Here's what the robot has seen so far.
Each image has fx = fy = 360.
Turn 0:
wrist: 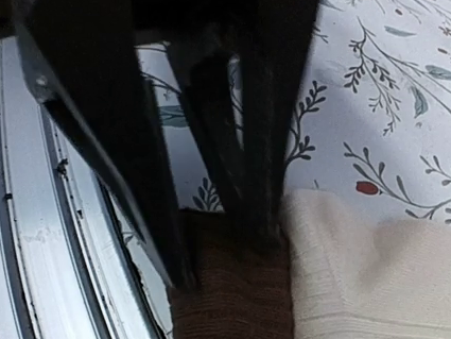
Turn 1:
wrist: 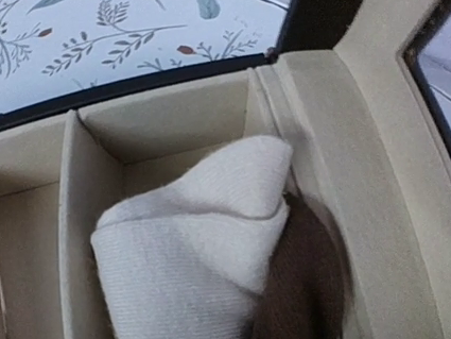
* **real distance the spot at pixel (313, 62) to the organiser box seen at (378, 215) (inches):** 2
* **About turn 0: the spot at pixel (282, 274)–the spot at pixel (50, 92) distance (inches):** 4
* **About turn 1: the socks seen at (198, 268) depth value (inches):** 3
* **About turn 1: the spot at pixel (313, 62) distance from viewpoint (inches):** 4
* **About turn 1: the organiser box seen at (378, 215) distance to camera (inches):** 4
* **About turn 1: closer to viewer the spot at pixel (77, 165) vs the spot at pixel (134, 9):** spot at pixel (77, 165)
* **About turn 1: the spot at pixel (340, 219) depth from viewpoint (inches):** 4
